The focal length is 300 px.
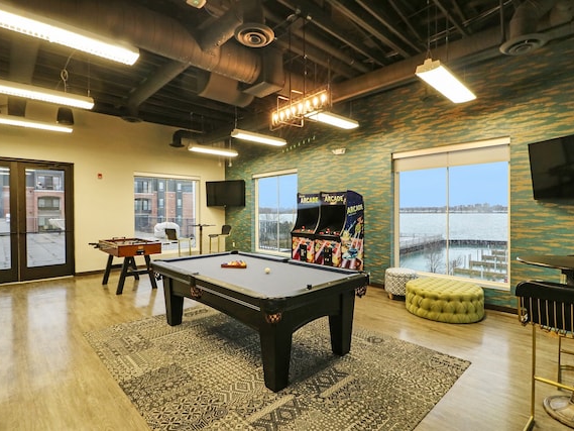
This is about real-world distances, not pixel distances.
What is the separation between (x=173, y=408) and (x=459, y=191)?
15.8 ft

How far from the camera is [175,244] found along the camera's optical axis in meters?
8.75

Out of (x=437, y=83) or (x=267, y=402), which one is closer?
(x=267, y=402)

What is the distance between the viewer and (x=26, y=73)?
4347mm

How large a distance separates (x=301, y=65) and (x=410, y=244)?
372 centimetres

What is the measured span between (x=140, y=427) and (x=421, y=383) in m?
2.18

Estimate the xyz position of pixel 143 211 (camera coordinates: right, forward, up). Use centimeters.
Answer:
(-384, 814, 11)

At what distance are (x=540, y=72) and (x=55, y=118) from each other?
8.68 meters

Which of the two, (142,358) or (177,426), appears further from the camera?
(142,358)

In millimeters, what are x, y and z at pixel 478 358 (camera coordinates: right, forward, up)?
(1894, 2920, -1414)

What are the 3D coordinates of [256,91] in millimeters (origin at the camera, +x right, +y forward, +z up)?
(-452, 4534, 1872)

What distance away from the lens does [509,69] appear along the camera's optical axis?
13.3ft

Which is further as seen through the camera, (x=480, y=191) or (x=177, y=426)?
(x=480, y=191)

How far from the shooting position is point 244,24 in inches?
108

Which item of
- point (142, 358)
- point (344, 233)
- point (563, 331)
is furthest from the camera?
point (344, 233)

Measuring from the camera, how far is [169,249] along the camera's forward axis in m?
8.65

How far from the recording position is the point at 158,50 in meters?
3.34

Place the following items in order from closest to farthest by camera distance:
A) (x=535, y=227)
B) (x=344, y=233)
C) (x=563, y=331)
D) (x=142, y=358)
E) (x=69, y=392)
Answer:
1. (x=563, y=331)
2. (x=69, y=392)
3. (x=142, y=358)
4. (x=535, y=227)
5. (x=344, y=233)

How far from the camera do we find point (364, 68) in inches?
191

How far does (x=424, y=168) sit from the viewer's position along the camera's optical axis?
5142 millimetres

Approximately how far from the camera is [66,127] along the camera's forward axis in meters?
5.69

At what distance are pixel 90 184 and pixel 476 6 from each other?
7896 millimetres

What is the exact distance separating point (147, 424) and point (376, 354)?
2.09 m
